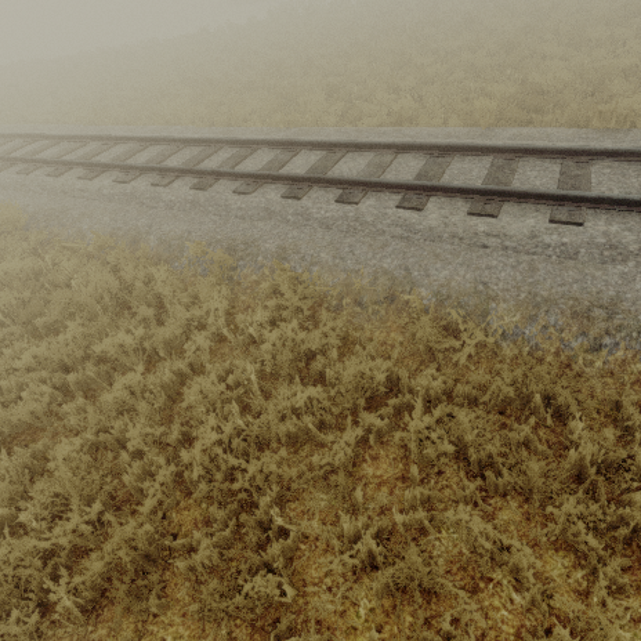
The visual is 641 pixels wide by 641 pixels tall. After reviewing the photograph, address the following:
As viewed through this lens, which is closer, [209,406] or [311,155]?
[209,406]

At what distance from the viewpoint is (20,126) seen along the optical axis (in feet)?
52.1

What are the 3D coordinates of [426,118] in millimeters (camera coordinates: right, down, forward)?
(2484, -4766, 10126)

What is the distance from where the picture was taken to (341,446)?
13.6 ft

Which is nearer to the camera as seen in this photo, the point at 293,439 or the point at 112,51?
the point at 293,439

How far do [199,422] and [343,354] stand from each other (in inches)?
76.0

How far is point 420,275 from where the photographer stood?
5826mm

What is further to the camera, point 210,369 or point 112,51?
point 112,51

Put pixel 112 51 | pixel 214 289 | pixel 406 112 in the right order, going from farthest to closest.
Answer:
pixel 112 51
pixel 406 112
pixel 214 289

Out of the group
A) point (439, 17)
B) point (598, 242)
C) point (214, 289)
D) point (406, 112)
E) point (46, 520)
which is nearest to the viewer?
point (46, 520)

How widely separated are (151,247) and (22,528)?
4.66 meters

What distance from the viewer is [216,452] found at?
4.55m

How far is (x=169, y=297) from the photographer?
21.5 ft

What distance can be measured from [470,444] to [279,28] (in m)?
26.1

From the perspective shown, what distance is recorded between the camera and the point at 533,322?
5105 millimetres

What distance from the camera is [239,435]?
4881 mm

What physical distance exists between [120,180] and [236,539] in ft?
26.9

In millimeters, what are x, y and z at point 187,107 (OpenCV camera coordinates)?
(-4478, -7201, 14493)

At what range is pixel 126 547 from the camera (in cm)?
387

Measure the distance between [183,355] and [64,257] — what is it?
3468mm

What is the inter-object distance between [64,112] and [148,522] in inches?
718

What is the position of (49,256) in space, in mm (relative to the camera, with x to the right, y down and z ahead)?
(-4914, -1180, 7957)

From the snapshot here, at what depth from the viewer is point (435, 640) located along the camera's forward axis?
334cm
